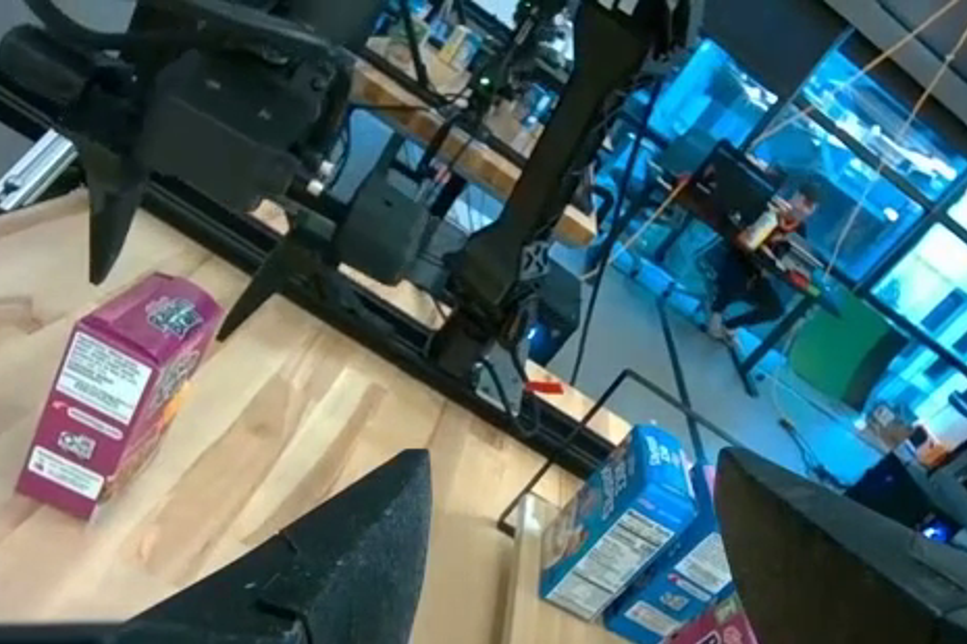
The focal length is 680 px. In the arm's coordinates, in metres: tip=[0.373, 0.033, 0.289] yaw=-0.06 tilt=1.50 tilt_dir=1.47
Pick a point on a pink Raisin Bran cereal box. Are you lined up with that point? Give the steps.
Pink Raisin Bran cereal box: at (140, 341)
Spot straight below the gripper: below the image
Offset right in the image: about -0.126 m
Offset up in the image: about 0.202 m
Image right, in the arm's axes = (cos(yaw), sin(yaw)) = (cos(-0.06), sin(-0.06)) = (0.998, -0.060)
Image up, in the arm's axes = (-sin(yaw), cos(yaw)) = (0.060, 0.998)
Move = offset right * image right + offset up * image up = -0.126 * (0.998, -0.060) + 0.202 * (0.060, 0.998) = (-0.114, 0.209) m
Target = tip + move = (0.373, 0.033) + (-0.114, 0.209) = (0.259, 0.242) m
Length of the move = sqrt((-0.114)^2 + 0.209^2) = 0.238 m
Lined up (within 0.02 m)? 0.238 >= 0.02, so no
